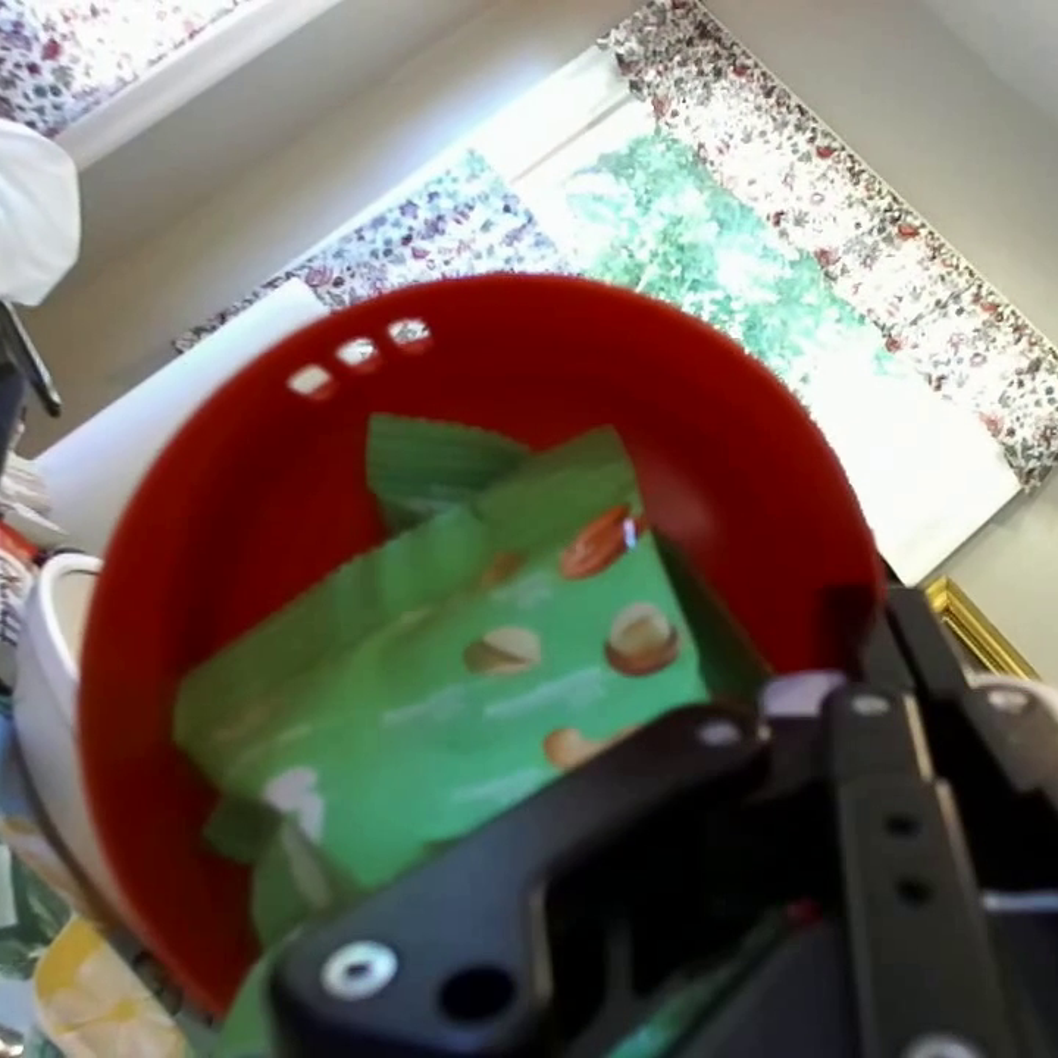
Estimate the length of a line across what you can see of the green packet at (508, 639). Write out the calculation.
Real size ≈ 6.9 cm
Endpoints: (234, 797), (658, 554)
Size in pixels = √((658 − 234)² + (797 − 554)²) = 489 px
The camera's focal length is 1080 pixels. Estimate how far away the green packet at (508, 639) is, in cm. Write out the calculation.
Distance = focal length × real size ÷ size in pixels = 1080 × 6.9 ÷ 489 = 15.2 cm
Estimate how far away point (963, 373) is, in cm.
220.6
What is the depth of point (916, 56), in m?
2.366
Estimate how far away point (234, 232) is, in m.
2.262
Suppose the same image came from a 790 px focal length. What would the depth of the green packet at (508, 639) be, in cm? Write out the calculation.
Distance = focal length × real size ÷ size in pixels = 790 × 6.9 ÷ 489 = 11.1 cm
